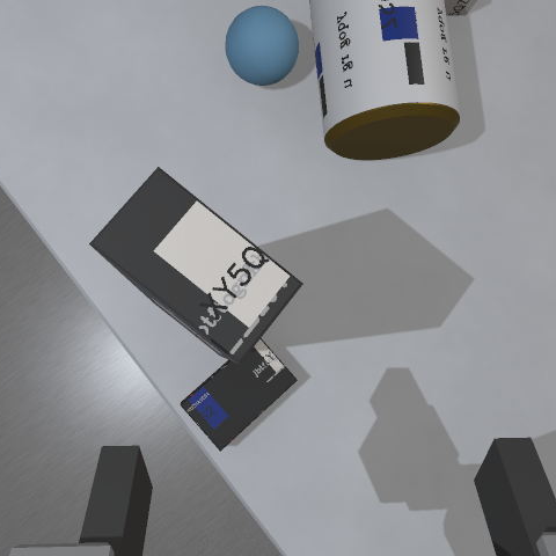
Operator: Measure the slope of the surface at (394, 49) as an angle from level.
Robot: Approximately 12 deg.
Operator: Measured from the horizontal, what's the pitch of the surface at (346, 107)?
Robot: Approximately 55 deg.
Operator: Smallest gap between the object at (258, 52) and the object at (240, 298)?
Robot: Approximately 0.113 m.
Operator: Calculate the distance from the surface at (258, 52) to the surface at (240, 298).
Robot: Approximately 0.206 m.
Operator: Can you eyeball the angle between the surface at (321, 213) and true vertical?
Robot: Approximately 90 deg.
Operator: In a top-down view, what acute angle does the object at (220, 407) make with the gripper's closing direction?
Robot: Approximately 41 deg.
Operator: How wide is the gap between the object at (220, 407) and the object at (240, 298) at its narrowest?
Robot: Approximately 0.005 m.
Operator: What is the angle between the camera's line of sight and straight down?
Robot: Approximately 11 deg.
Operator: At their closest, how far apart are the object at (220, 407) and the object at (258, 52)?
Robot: Approximately 0.145 m.
